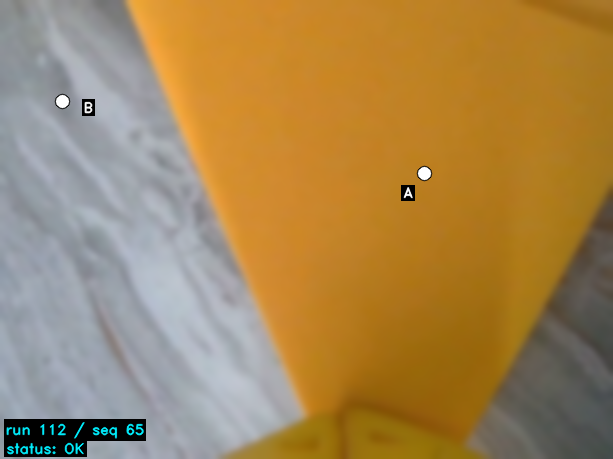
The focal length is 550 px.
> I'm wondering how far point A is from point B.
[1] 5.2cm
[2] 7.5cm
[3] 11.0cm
2
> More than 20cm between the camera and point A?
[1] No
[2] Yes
1
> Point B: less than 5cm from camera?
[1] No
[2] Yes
1
